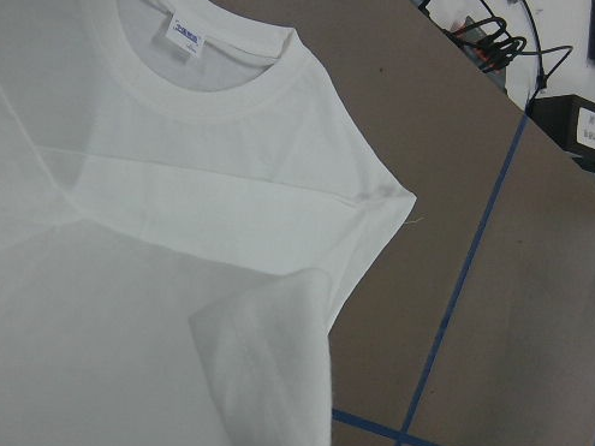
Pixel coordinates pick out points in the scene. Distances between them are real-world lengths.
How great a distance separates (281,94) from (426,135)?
179mm

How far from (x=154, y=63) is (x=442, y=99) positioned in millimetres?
315

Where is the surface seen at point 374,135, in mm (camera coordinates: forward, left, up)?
(547, -74, 85)

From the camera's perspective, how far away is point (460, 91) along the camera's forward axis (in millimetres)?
610

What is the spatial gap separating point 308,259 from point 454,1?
1.403 feet

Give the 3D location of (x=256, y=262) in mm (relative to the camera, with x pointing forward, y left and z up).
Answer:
(479, 35, -34)

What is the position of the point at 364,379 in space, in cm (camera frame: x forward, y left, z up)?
(56.5, -6.8, -15.8)

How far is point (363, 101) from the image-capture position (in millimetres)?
536

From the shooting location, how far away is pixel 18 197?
0.370 meters

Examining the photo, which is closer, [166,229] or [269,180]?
[166,229]

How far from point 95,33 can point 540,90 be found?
676 mm

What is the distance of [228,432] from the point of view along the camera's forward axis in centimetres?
18.0

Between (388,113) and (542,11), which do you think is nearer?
(388,113)

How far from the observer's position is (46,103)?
37.7cm

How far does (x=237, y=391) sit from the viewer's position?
0.182 metres

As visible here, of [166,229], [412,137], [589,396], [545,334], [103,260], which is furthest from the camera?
[589,396]

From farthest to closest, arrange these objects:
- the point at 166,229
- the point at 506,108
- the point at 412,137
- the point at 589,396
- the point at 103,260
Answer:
1. the point at 589,396
2. the point at 506,108
3. the point at 412,137
4. the point at 166,229
5. the point at 103,260

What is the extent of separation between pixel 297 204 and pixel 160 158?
13.3 centimetres

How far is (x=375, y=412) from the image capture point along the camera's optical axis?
577 mm

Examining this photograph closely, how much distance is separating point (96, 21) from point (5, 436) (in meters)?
0.295

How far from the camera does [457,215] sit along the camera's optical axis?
62.2 cm

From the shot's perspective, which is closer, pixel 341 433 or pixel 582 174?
pixel 341 433

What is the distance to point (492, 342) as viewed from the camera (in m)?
0.674
